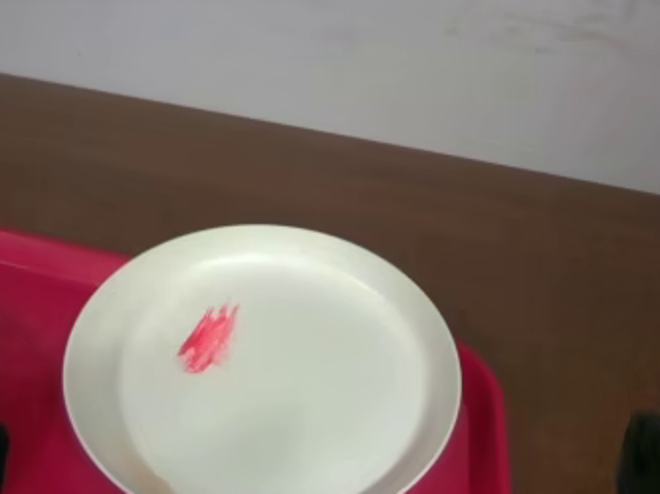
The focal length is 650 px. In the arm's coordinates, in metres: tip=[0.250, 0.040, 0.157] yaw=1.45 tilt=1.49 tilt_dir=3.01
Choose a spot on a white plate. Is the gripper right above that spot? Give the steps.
White plate: at (266, 445)
Spot straight below the gripper: below the picture
Gap right in the picture: about -0.001 m
Gap up in the picture: about 0.136 m
Picture right, in the arm's axes = (cos(yaw), sin(yaw)) = (cos(1.45), sin(1.45)) = (0.121, 0.993)
Picture up, in the arm's axes = (-sin(yaw), cos(yaw)) = (-0.993, 0.121)
Move = gap right * picture right + gap up * picture up = -0.001 * (0.121, 0.993) + 0.136 * (-0.993, 0.121) = (-0.135, 0.015) m
Target = tip + move = (0.250, 0.040) + (-0.135, 0.015) = (0.115, 0.055) m
Distance to move = sqrt((-0.135)^2 + 0.015^2) = 0.136 m
Lined up (within 0.02 m)? 0.136 >= 0.02, so no
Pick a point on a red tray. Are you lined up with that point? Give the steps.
Red tray: at (24, 276)
Spot straight below the gripper: below the picture
Gap right in the picture: about -0.154 m
Gap up in the picture: about 0.245 m
Picture right, in the arm's axes = (cos(yaw), sin(yaw)) = (cos(1.45), sin(1.45)) = (0.121, 0.993)
Picture up, in the arm's axes = (-sin(yaw), cos(yaw)) = (-0.993, 0.121)
Move = gap right * picture right + gap up * picture up = -0.154 * (0.121, 0.993) + 0.245 * (-0.993, 0.121) = (-0.262, -0.123) m
Target = tip + move = (0.250, 0.040) + (-0.262, -0.123) = (-0.012, -0.083) m
Distance to move = sqrt((-0.262)^2 + (-0.123)^2) = 0.289 m
Lined up (within 0.02 m)? 0.289 >= 0.02, so no
